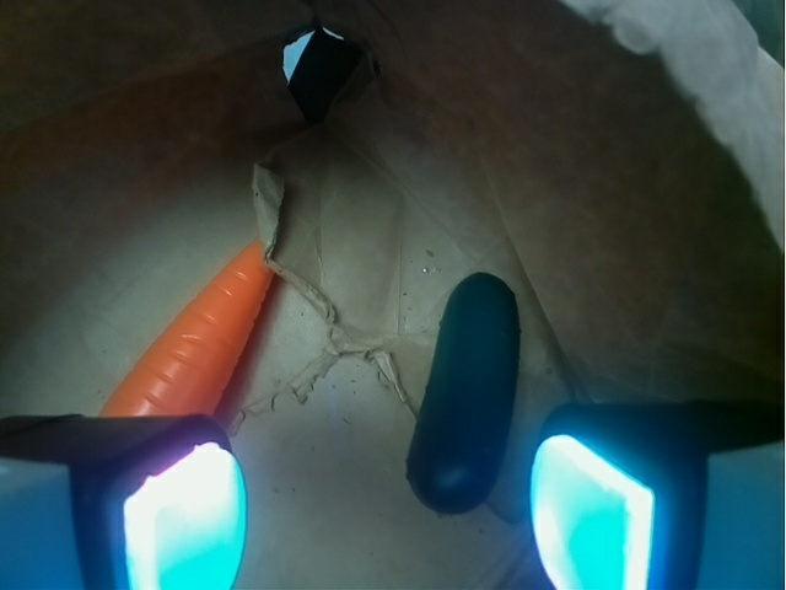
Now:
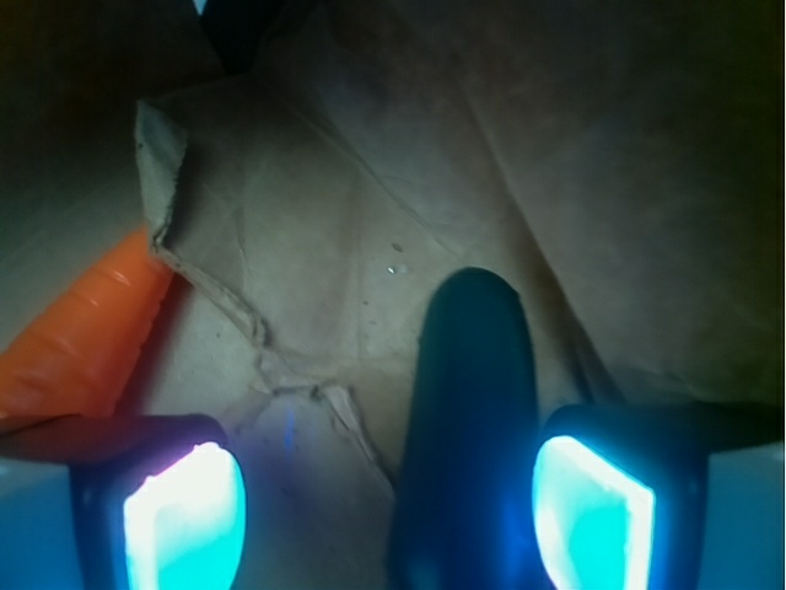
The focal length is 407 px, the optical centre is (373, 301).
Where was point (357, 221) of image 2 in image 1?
[401, 234]
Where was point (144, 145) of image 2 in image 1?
[258, 193]
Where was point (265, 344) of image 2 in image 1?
[335, 322]
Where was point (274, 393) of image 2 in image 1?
[340, 355]
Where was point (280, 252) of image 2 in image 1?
[345, 258]
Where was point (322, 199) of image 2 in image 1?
[375, 218]
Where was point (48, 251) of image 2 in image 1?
[188, 254]
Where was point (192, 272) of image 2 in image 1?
[288, 275]
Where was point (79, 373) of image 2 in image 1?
[219, 338]
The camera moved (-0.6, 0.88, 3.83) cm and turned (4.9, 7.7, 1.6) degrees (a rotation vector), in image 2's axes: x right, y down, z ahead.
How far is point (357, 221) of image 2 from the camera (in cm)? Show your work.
Same point in image 1: (401, 234)
Lens distortion: small
Without the rotation = (401, 234) rotated by (-4.9, -7.7, -1.6) degrees = (345, 269)
Parallax in y = 269 - 221 = 48 px
Pixels from centre = 269 - 301 = -32 px
Depth = (focal length · move down - pixels from centre · move ahead) / parallax = (407 · 0.88 - (-32) · 3.83) / 48 = (358.16 - (-122.56)) / 48 = 480.72 / 48 = 10.0 cm
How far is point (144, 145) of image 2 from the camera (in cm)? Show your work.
Same point in image 1: (258, 193)
Lens distortion: too large to triangulate
Estimated depth ≈ 7.3 cm
